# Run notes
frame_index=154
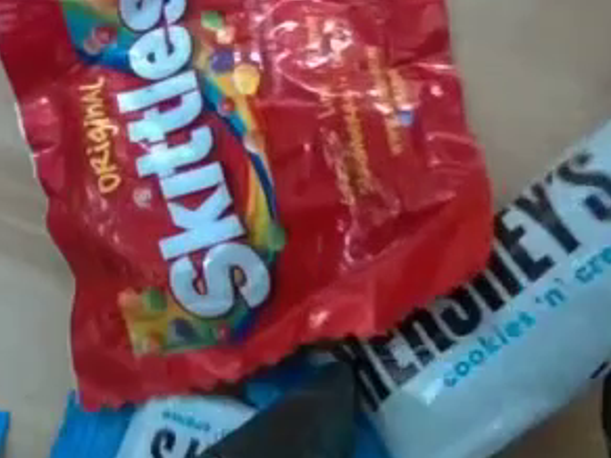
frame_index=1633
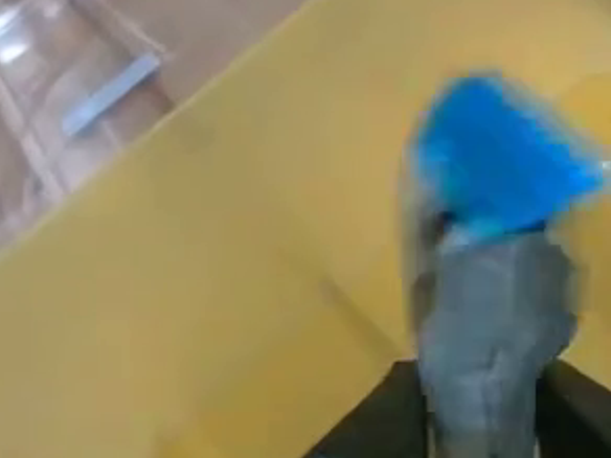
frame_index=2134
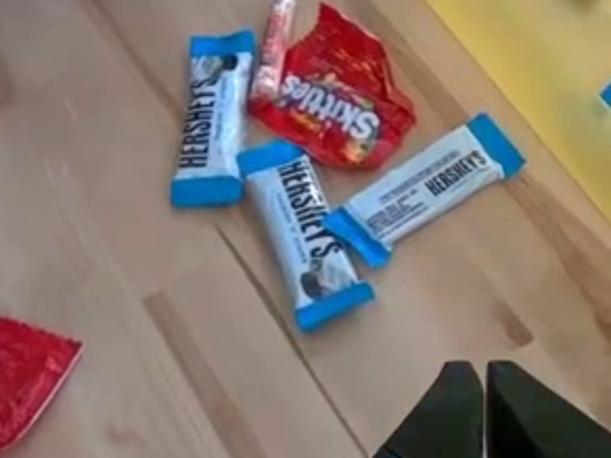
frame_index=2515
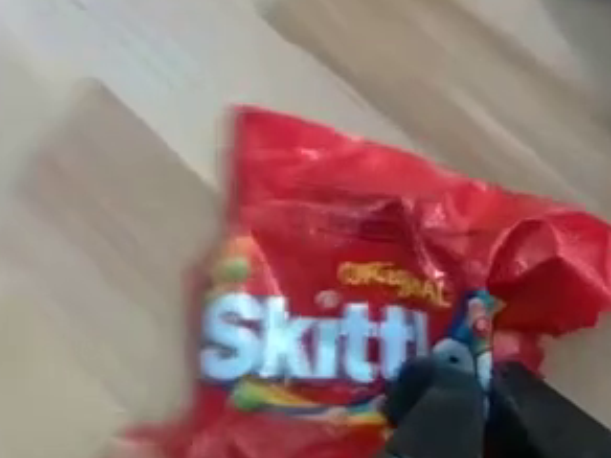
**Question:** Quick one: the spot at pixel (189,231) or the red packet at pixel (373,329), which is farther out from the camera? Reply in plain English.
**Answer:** Farther: the spot at pixel (189,231)

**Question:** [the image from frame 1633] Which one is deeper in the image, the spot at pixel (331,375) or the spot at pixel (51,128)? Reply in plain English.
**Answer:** The spot at pixel (51,128) is more distant.

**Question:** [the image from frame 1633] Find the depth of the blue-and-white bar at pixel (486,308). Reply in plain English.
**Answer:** Somewhere near 88 mm.

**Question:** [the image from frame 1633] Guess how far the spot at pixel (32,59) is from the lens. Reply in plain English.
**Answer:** The depth is 284 mm.

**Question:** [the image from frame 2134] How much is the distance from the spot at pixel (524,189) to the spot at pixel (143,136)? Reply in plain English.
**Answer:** Approximately 184 mm.

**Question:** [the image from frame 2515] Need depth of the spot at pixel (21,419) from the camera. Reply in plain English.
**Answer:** 147 mm from the camera.

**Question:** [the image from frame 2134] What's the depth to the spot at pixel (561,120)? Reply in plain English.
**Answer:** It's roughly 290 mm from the lens.

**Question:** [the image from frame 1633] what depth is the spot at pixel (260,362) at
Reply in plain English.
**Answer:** The spot at pixel (260,362) sits about 180 mm away.

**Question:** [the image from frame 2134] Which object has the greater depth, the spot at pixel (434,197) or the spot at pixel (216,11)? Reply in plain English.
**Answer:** The farther one is the spot at pixel (216,11).

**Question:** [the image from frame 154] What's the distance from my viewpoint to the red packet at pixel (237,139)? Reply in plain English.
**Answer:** Maybe 112 mm.

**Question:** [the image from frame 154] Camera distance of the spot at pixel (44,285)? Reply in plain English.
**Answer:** It's roughly 126 mm from the lens.

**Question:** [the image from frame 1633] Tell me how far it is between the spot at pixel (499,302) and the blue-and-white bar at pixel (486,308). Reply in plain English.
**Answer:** It comes to 2 mm.

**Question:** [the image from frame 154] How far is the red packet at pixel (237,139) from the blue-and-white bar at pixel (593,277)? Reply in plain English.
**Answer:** I get 59 mm.

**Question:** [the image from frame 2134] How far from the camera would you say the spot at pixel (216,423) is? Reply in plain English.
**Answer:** Approximately 282 mm.

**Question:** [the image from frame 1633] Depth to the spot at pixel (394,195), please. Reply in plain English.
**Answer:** I'd estimate 183 mm.

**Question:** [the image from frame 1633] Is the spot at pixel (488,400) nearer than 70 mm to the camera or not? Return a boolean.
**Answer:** false

